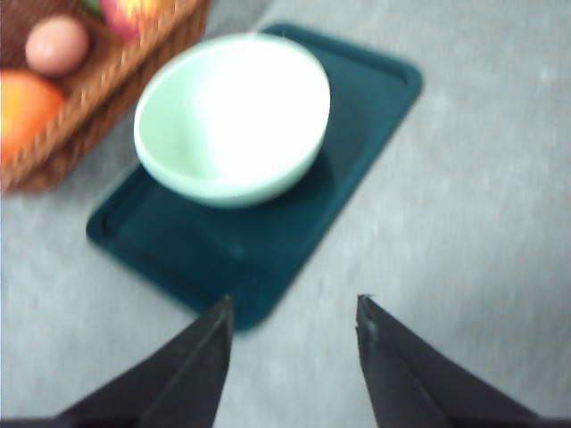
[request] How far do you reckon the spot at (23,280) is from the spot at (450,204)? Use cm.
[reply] ~31.5 centimeters
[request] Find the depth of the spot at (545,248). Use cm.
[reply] ~26.5 centimeters
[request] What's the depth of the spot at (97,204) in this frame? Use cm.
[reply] ~32.1 centimeters
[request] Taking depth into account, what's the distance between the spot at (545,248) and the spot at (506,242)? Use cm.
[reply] ~2.4 centimeters
